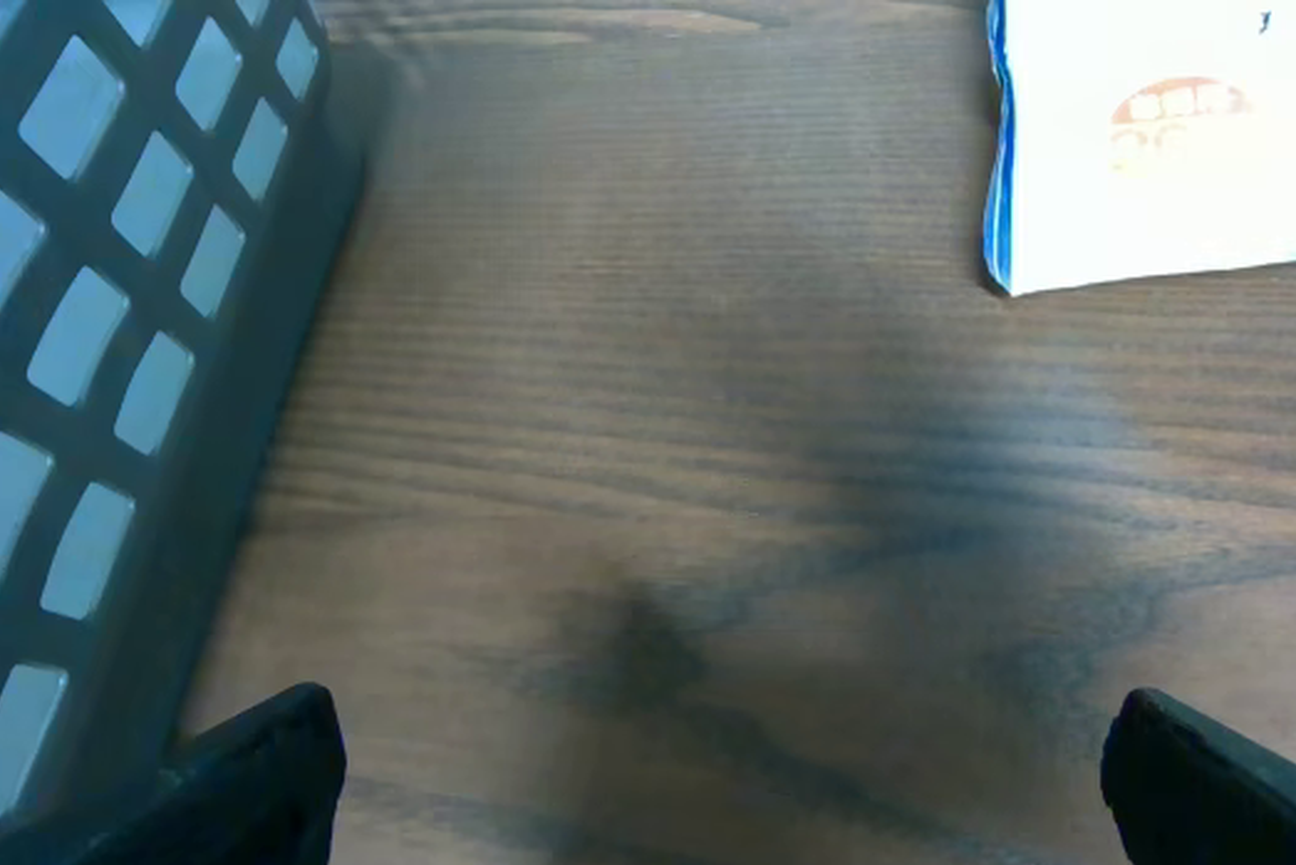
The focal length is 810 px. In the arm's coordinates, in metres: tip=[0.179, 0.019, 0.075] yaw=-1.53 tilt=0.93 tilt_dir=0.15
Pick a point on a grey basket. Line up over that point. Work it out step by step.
Grey basket: pixel (142, 172)
Going straight down, the gripper lands at: (764, 786)
Offset right in the image ≈ -0.120 m
Offset up in the image ≈ 0.109 m
Image right, in the arm's axes = (cos(yaw), sin(yaw)) = (cos(-1.53), sin(-1.53)) = (0.041, -0.999)
Image up, in the arm's axes = (-sin(yaw), cos(yaw)) = (0.999, 0.041)
Move = offset right * image right + offset up * image up = -0.120 * (0.041, -0.999) + 0.109 * (0.999, 0.041) = (0.104, 0.124) m
Target = tip + move = (0.179, 0.019) + (0.104, 0.124) = (0.283, 0.143) m
Length of the move = sqrt(0.104^2 + 0.124^2) = 0.162 m
Lined up to begin with (within 0.02 m)? 0.162 >= 0.02, so no
